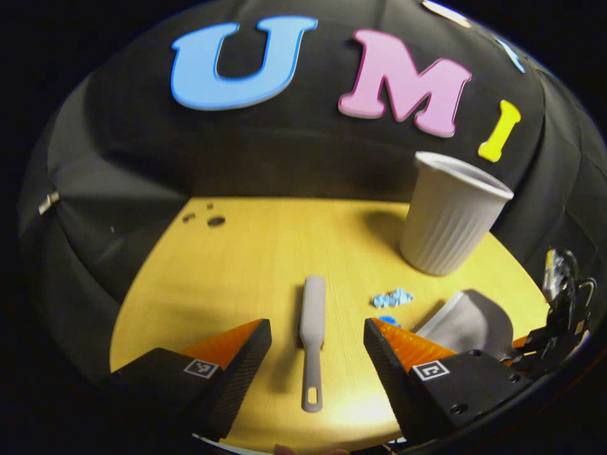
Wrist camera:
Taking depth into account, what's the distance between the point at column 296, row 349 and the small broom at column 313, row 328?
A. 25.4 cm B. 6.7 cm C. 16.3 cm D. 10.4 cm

B. 6.7 cm

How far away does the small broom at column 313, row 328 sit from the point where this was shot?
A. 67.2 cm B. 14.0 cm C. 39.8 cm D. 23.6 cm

D. 23.6 cm

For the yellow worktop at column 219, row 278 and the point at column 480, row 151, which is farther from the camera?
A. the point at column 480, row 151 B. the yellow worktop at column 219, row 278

A. the point at column 480, row 151

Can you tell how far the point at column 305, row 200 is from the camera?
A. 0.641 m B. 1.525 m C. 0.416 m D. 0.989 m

A. 0.641 m

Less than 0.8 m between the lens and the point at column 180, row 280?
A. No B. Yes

B. Yes

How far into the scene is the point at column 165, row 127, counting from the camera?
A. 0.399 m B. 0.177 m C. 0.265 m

A. 0.399 m

